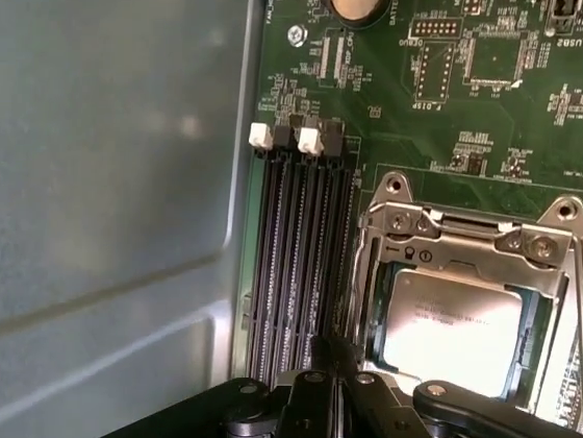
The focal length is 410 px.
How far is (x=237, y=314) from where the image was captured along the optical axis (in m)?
0.19

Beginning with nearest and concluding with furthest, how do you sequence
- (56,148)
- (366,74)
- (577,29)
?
(56,148), (577,29), (366,74)

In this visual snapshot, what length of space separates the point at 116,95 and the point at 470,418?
0.400 ft

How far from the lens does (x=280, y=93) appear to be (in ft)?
0.55

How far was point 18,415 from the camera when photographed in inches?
4.15

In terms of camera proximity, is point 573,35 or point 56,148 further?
point 573,35

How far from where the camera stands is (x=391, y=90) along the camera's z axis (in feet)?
0.48

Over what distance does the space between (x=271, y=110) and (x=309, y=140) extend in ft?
0.11

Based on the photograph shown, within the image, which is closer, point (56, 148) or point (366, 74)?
point (56, 148)

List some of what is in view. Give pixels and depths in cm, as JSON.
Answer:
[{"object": "socket", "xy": [465, 283], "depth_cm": 13.7}, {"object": "cpu", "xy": [454, 322], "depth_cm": 14.0}]

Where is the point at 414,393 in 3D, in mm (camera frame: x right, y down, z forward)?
(33, 47, 109)

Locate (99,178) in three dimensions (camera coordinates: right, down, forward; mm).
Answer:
(-52, -11, 113)

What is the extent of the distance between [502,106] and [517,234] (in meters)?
0.04

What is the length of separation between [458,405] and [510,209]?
6.9 cm

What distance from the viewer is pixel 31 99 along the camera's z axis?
0.09m

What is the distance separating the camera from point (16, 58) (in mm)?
89

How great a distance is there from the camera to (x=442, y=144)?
14.2cm

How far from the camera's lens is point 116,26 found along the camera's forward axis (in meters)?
0.11
